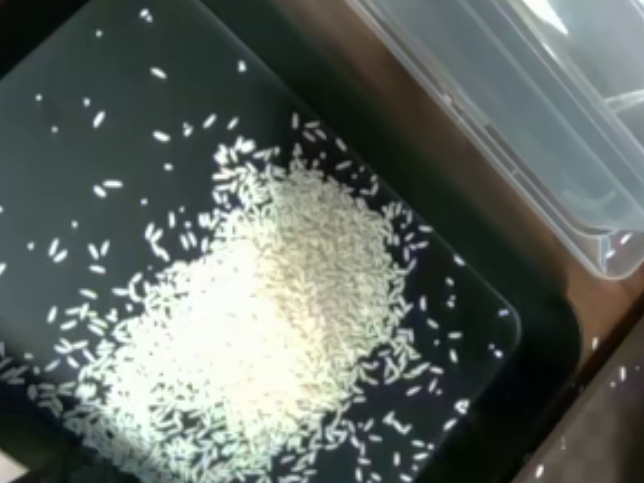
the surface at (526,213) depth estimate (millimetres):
358
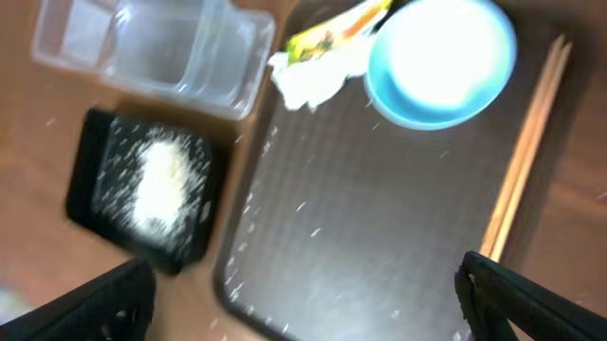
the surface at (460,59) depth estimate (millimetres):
290
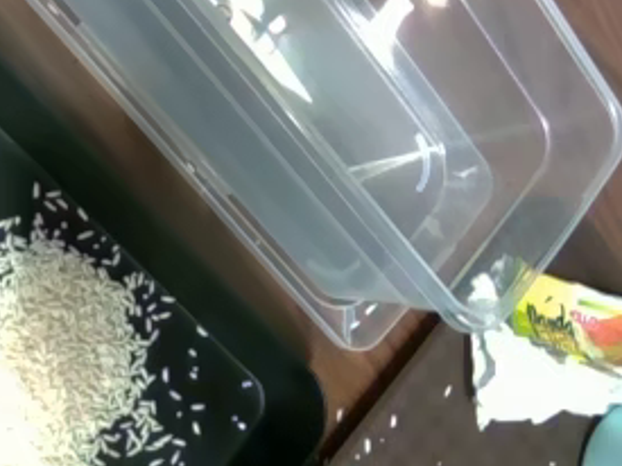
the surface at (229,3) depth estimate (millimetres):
370
